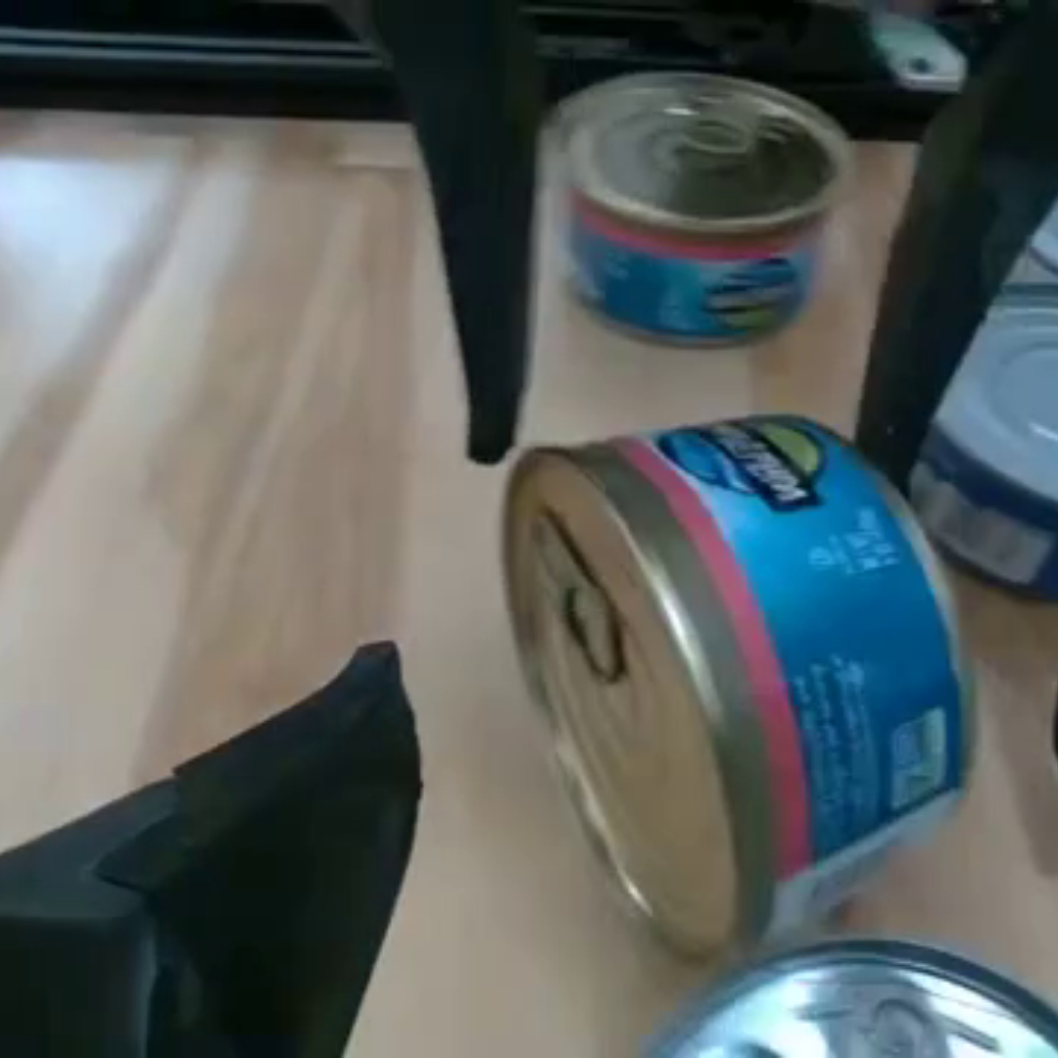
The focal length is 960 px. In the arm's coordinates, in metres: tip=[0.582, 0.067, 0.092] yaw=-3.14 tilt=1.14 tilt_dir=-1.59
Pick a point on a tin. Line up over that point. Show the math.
Tin: pixel (739, 677)
Where the gripper would land: (739, 786)
Gap right in the picture: about -0.001 m
Gap up in the picture: about 0.010 m
Picture right, in the arm's axes = (cos(yaw), sin(yaw)) = (cos(-3.14), sin(-3.14)) = (-1.000, -0.002)
Picture up, in the arm's axes = (-sin(yaw), cos(yaw)) = (0.002, -1.000)
Move = gap right * picture right + gap up * picture up = -0.001 * (-1.000, -0.002) + 0.010 * (0.002, -1.000) = (0.001, -0.010) m
Goal = tip + move = (0.582, 0.067) + (0.001, -0.010) = (0.583, 0.057) m
Distance to move = sqrt(0.001^2 + (-0.010)^2) = 0.010 m
Lined up to begin with (within 0.02 m)? 0.010 < 0.02, so yes
